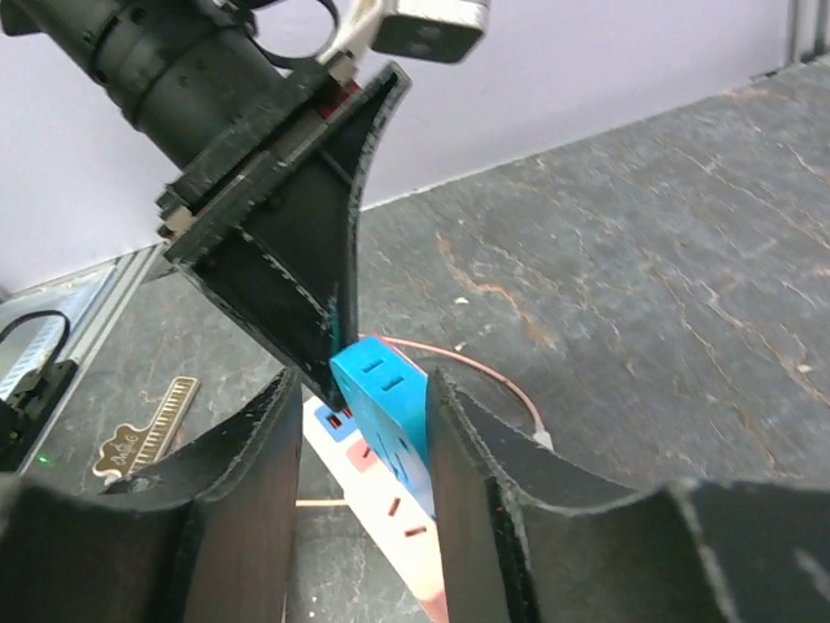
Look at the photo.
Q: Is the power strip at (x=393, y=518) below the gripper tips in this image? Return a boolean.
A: true
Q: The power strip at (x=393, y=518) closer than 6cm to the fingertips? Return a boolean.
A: false
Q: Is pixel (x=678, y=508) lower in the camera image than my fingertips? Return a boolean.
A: true
